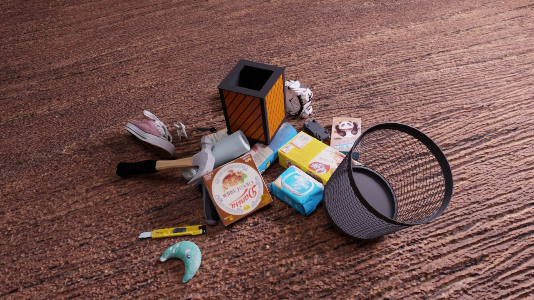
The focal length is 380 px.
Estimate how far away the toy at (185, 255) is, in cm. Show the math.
Edge pixels: (169, 247), (195, 273)
Real size parallel to the image plane ≈ 9.1 cm
Size in pixels = √((195 - 169)² + (273 - 247)²) = 37 px
Distance = focal length × real size / size in pixels = 380 × 9.1 / 37 = 93.5 cm
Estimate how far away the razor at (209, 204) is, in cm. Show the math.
Edge pixels: (202, 183), (213, 225)
Real size parallel to the image plane ≈ 11.9 cm
Size in pixels = √((213 - 202)² + (225 - 183)²) = 43 px
Distance = focal length × real size / size in pixels = 380 × 11.9 / 43 = 105.2 cm
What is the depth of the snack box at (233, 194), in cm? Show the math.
Edge pixels: (203, 196), (258, 170)
Real size parallel to the image plane ≈ 16.1 cm
Size in pixels = √((258 - 203)² + (196 - 170)²) = 61 px
Distance = focal length × real size / size in pixels = 380 × 16.1 / 61 = 100.3 cm
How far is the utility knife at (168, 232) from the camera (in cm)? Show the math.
Edge pixels: (139, 235), (206, 229)
Real size parallel to the image plane ≈ 17.4 cm
Size in pixels = √((206 - 139)² + (235 - 229)²) = 67 px
Distance = focal length × real size / size in pixels = 380 × 17.4 / 67 = 98.7 cm
